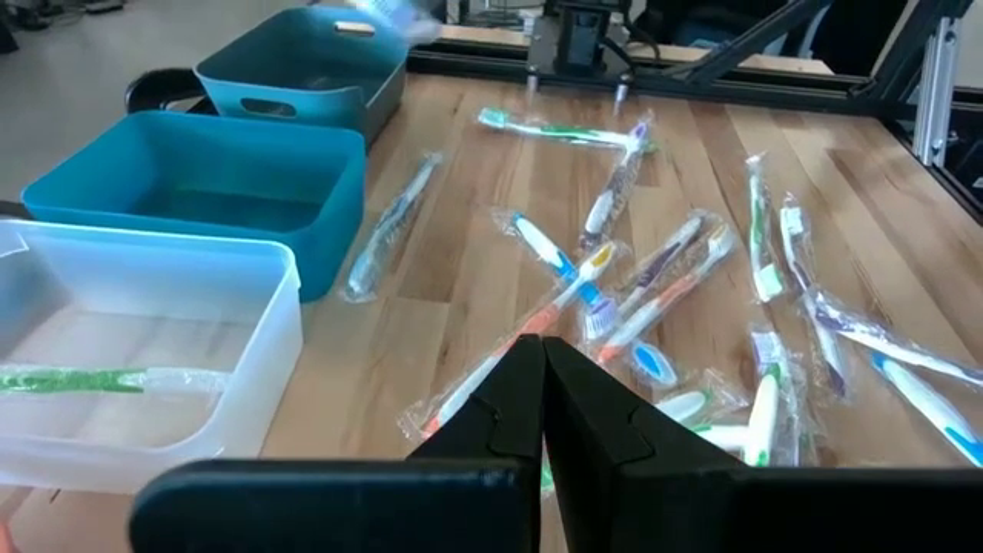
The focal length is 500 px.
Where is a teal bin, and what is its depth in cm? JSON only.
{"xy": [312, 69], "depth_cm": 57.6}
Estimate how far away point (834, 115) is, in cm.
60.4
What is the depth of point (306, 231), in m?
0.30
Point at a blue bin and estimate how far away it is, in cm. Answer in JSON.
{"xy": [182, 174], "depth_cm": 41.3}
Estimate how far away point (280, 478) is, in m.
0.03
